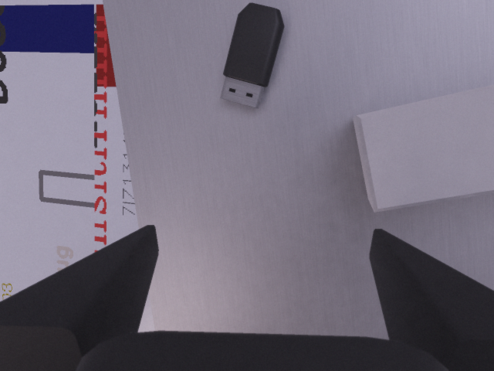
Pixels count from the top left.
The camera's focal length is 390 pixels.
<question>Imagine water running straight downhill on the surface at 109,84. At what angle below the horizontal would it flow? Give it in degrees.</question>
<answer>0°</answer>
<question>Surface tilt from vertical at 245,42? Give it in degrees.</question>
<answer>90°</answer>
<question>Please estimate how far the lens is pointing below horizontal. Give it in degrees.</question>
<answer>75°</answer>
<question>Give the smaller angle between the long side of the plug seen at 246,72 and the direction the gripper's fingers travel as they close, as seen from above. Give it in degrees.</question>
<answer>75°</answer>
